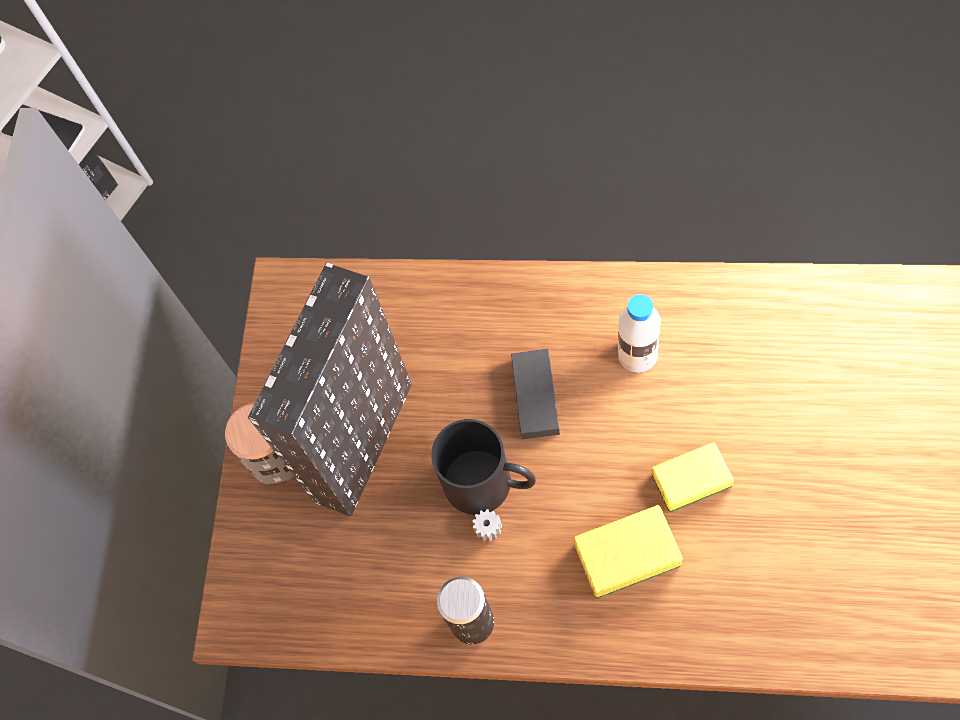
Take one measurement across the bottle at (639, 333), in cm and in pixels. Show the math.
True size ≈ 5.0 cm
Endpoints: (618, 333), (659, 333)
Size in the image = 659 − 618 = 41 px
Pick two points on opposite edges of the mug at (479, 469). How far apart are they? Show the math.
True size ≈ 11.9 cm
Endpoints: (452, 423), (500, 503)
Size in the image = √((500 − 452)² + (503 − 423)²) = 93 px
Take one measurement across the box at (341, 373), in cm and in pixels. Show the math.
True size ≈ 23.5 cm
Endpoints: (295, 477), (377, 297)
Size in the image = √((377 − 295)² + (477 − 297)²) = 198 px
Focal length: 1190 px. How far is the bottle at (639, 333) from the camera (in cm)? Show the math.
Depth = focal length × true size ÷ size in the image = 1190 × 5.0 ÷ 41 = 145.1 cm
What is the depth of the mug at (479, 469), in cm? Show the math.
Depth = focal length × true size ÷ size in the image = 1190 × 11.9 ÷ 93 = 152.3 cm
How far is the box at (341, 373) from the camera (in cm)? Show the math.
Depth = focal length × true size ÷ size in the image = 1190 × 23.5 ÷ 198 = 141.2 cm
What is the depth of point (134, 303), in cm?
167.6
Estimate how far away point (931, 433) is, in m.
1.477
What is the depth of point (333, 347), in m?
1.259
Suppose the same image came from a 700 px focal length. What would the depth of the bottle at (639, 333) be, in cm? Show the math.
Depth = focal length × true size ÷ size in the image = 700 × 5.0 ÷ 41 = 85.4 cm
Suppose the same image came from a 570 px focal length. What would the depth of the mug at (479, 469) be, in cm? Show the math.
Depth = focal length × true size ÷ size in the image = 570 × 11.9 ÷ 93 = 72.9 cm
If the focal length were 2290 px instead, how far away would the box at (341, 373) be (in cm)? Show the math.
Depth = focal length × true size ÷ size in the image = 2290 × 23.5 ÷ 198 = 271.8 cm
